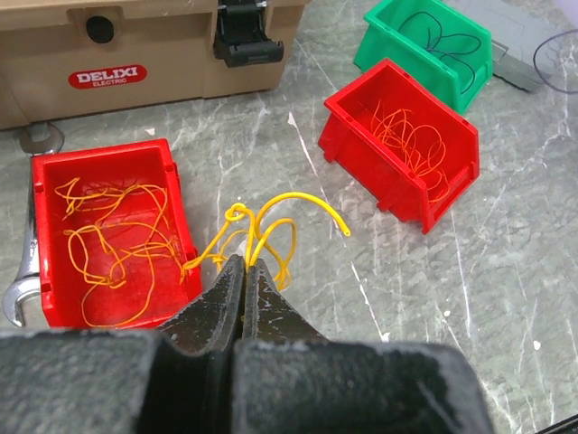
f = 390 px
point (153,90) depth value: 0.443 meters
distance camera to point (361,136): 0.422 meters
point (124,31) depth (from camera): 0.354 meters
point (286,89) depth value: 0.531 meters
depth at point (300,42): 0.577 meters
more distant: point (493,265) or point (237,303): point (493,265)
